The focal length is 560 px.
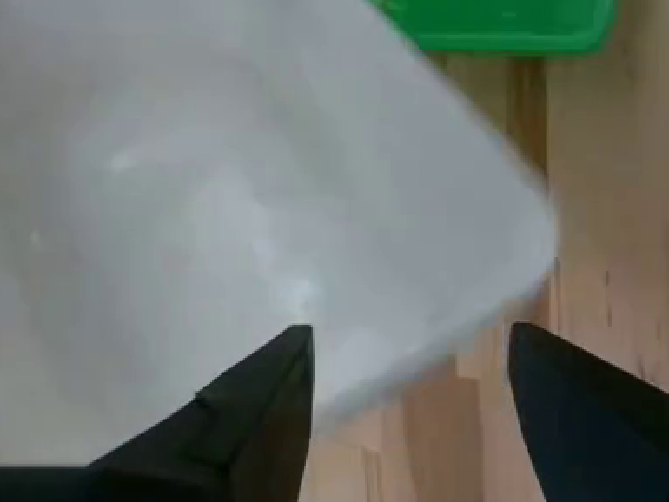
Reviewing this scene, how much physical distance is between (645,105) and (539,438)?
0.175 metres

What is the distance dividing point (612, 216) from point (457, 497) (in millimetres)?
158

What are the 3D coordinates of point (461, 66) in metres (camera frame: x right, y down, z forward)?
(0.058, -0.084, 0.254)

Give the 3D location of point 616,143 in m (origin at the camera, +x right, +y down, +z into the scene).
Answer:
(0.114, -0.044, 0.220)

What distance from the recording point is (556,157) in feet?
0.769

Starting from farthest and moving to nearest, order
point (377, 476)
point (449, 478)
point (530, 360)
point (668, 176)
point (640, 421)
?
point (377, 476)
point (449, 478)
point (668, 176)
point (530, 360)
point (640, 421)

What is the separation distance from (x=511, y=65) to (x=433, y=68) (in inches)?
1.46

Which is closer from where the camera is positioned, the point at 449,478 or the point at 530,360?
the point at 530,360

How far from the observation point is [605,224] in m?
0.226

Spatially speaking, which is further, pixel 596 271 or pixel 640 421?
pixel 596 271

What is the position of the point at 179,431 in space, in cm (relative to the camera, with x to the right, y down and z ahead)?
(-1.8, 2.1, 6.5)

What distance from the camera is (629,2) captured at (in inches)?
8.33

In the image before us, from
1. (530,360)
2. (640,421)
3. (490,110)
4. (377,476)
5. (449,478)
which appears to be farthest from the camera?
(377,476)

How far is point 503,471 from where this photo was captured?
0.264m

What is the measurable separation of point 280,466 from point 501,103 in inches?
8.21

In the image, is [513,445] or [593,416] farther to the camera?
[513,445]

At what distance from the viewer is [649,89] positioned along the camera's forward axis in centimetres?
21.1

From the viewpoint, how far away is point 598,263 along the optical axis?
0.752 feet

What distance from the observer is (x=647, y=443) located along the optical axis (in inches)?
2.40

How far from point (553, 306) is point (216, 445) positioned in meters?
0.210

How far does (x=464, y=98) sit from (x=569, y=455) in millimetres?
203

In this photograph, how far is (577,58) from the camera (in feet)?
0.738

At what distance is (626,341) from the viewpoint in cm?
22.6
